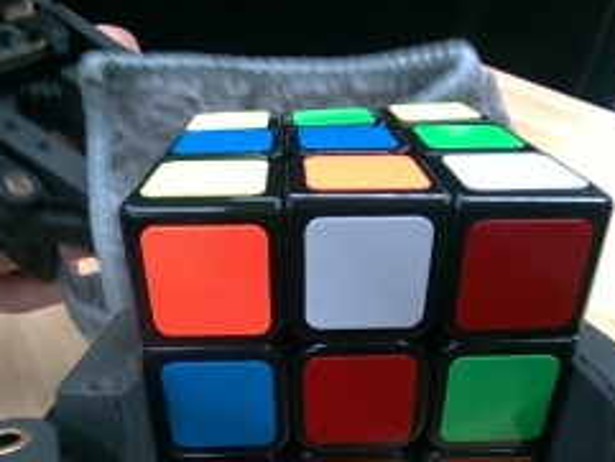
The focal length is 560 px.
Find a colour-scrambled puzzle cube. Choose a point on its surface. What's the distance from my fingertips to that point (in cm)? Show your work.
Where the fingertips would meet: at (338, 330), depth: about 11.2 cm
Colour-scrambled puzzle cube: at (366, 241), depth: about 7.0 cm
Ahead = object depth - fingertip depth = 7.0 - 11.2 = -4.2 cm
Right of the fingertips: about 0.0 cm
Down from the fingertips: about -1.4 cm
Straight-line distance = sqrt(ahead^2 + right^2 + down^2) = sqrt((-4.2)^2 + 0.0^2 + (-1.4)^2) = 4.4 cm
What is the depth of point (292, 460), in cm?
8.7
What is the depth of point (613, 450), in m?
0.072
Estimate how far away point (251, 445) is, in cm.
8.4
